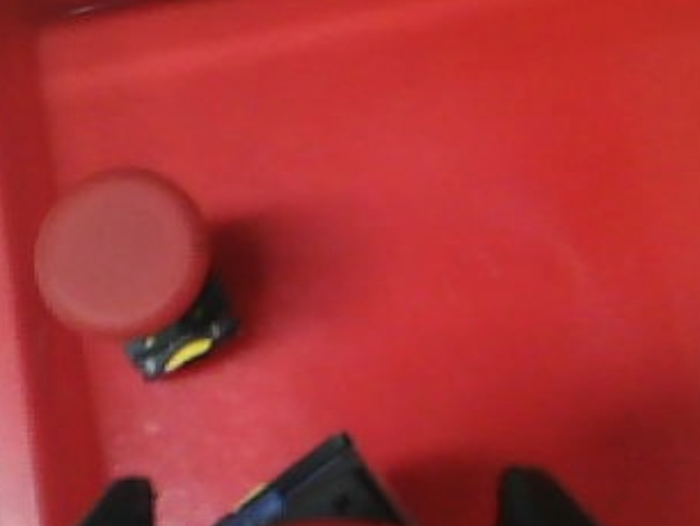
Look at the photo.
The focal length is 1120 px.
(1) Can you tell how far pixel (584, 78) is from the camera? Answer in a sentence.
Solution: Pixel (584, 78) is at a depth of 13.3 in.
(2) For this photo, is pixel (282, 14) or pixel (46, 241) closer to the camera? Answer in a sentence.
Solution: Checking pixel (282, 14) against pixel (46, 241), the one with less depth is pixel (46, 241).
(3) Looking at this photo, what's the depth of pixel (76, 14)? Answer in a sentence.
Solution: The camera depth at pixel (76, 14) is 13.2 in.
